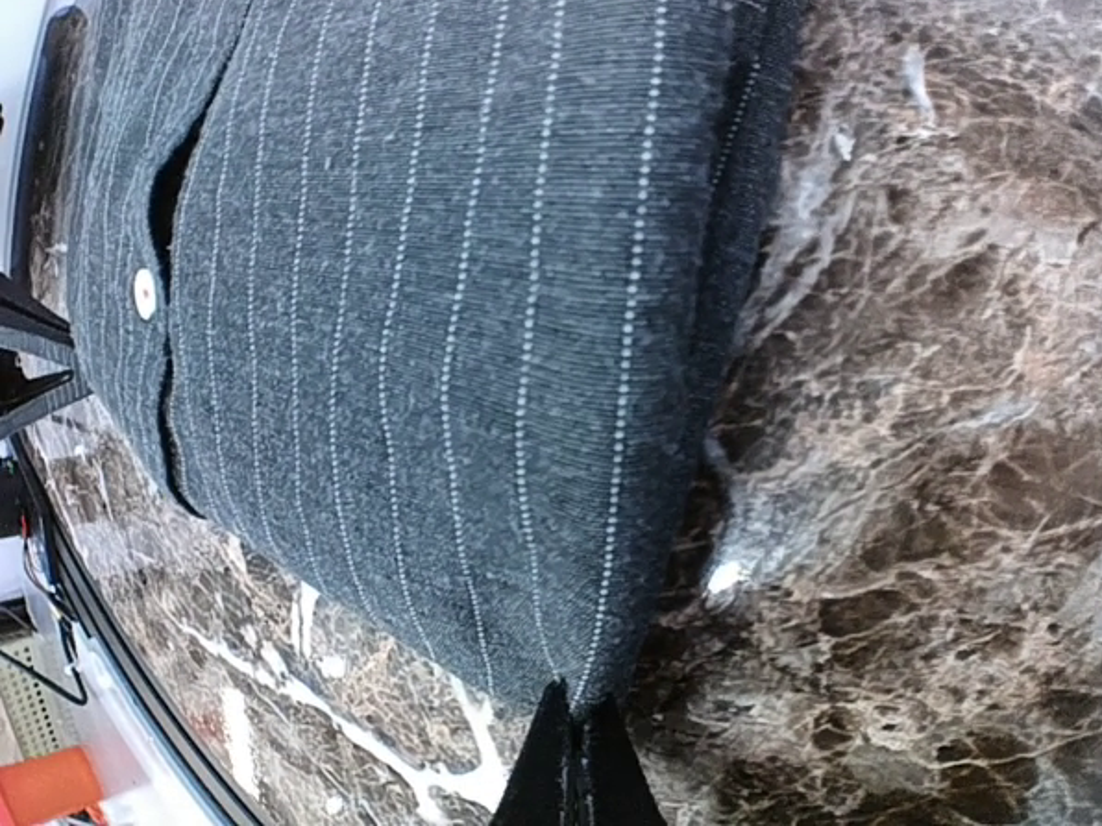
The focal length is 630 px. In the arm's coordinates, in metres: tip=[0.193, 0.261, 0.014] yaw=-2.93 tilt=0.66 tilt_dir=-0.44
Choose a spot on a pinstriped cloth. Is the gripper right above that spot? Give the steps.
Pinstriped cloth: at (437, 189)
Spot straight below the gripper: (596, 689)
Offset right in the picture ≈ -0.011 m
Offset up in the picture ≈ 0.079 m
Picture right, in the arm's axes = (cos(yaw), sin(yaw)) = (cos(-2.93), sin(-2.93)) = (-0.978, -0.210)
Picture up, in the arm's axes = (-sin(yaw), cos(yaw)) = (0.210, -0.978)
Move = offset right · picture right + offset up · picture up = -0.011 · (-0.978, -0.210) + 0.079 · (0.210, -0.978) = (0.027, -0.075) m
New position = tip + move = (0.193, 0.261) + (0.027, -0.075) = (0.220, 0.186) m
Distance to move = √(0.027² + (-0.075)²) = 0.080 m
Lined up (within 0.02 m)? 0.080 ≥ 0.02, so no
